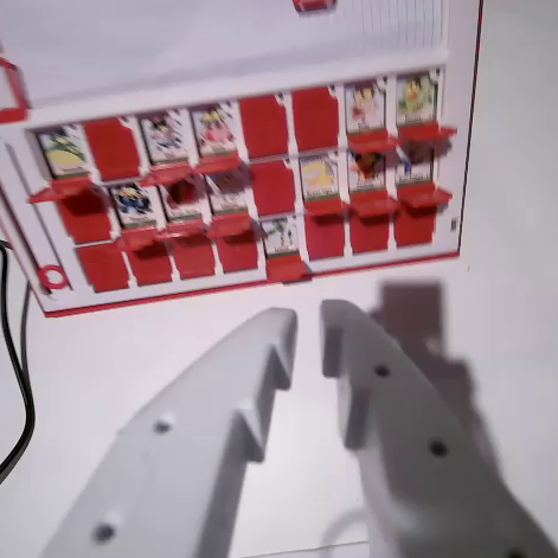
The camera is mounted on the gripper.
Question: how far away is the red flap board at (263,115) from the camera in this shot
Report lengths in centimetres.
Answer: about 24.4 centimetres

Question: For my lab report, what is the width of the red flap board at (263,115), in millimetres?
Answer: about 26 millimetres

